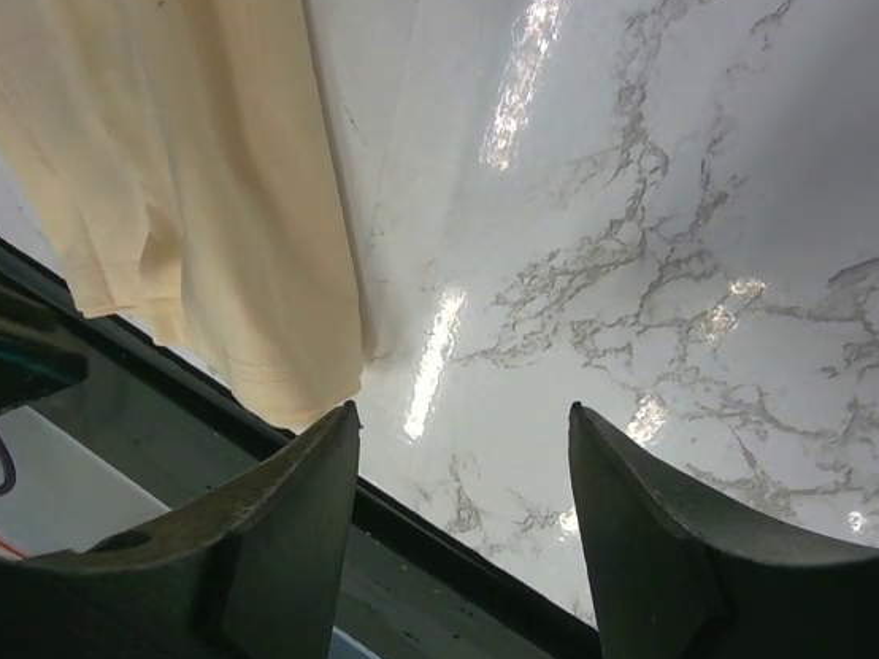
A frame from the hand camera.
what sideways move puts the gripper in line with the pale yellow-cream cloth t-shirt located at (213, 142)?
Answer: 0.076 m left
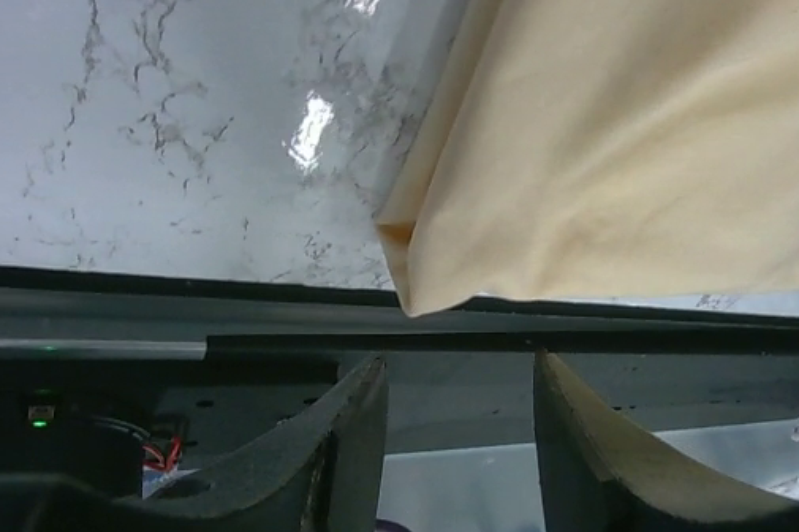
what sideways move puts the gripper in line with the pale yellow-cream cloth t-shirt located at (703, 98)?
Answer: 0.059 m right
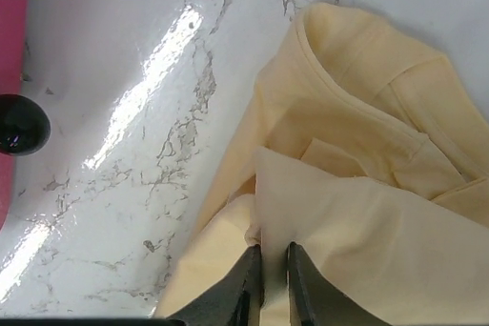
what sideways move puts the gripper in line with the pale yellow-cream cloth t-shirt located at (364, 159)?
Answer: 0.054 m right
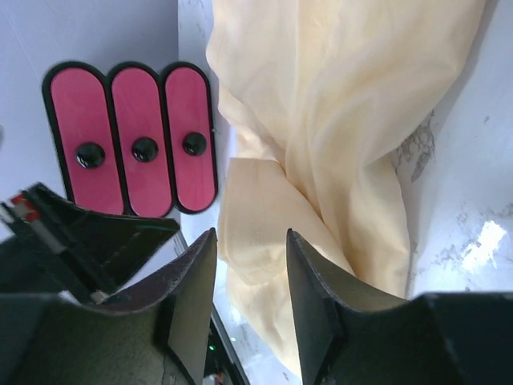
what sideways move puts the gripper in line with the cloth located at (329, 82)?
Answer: 0.048 m right
